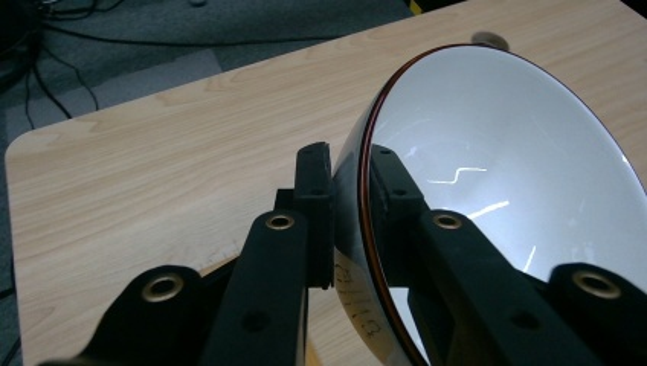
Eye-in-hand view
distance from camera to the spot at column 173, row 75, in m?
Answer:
1.164
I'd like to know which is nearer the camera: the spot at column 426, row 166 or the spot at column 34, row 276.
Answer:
spot at column 426, row 166
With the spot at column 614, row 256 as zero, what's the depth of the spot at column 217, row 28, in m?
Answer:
1.140
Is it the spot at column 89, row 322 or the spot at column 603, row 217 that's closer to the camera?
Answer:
spot at column 603, row 217
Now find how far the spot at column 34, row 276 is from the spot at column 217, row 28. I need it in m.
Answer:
1.244
